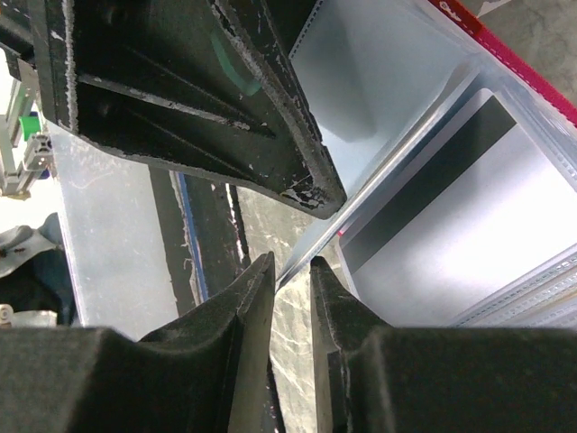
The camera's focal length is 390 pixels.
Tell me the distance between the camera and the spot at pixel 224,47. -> 87 mm.
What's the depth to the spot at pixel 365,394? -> 38 mm.
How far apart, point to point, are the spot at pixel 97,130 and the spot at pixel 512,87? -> 121 mm.
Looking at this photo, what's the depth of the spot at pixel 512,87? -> 114 mm.
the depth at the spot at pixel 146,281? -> 400 mm.
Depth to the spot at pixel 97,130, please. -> 109 mm.
